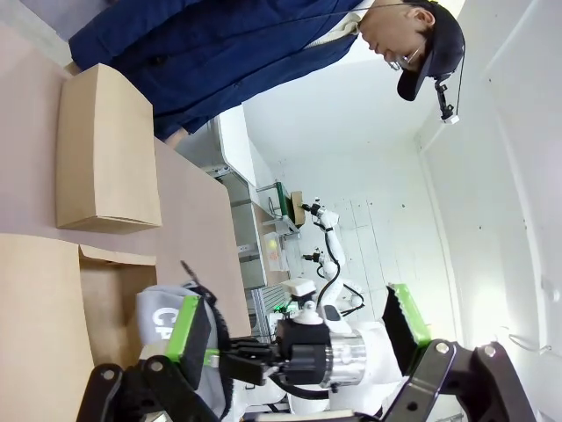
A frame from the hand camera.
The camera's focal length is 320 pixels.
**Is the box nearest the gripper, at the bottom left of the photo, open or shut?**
Open

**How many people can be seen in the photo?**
One

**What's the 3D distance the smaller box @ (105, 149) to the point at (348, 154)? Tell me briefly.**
3.58 m or so.

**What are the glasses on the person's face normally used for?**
Helping someone see clearly

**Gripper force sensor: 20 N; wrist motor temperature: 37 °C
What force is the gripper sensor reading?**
20 N

